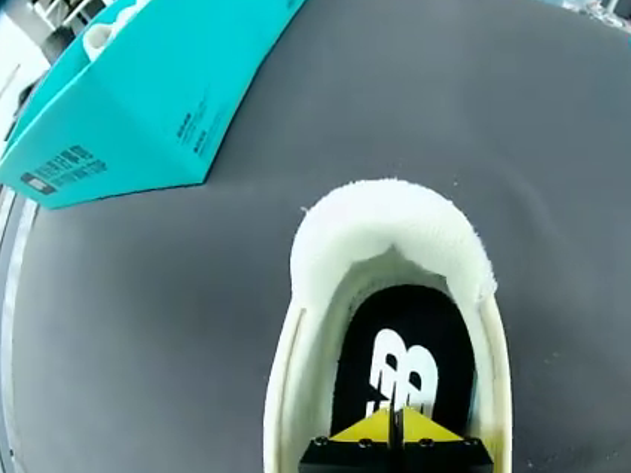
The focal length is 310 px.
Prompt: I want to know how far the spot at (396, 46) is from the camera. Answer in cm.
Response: 24.0 centimeters, roughly.

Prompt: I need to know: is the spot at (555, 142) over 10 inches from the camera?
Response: no

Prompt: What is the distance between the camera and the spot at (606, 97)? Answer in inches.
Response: 6.6 inches from the camera.

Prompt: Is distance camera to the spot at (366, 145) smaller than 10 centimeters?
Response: no

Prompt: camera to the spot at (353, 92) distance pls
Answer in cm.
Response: Close to 22.8 centimeters.

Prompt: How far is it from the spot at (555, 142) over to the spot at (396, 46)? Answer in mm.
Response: That's roughly 159 millimeters.

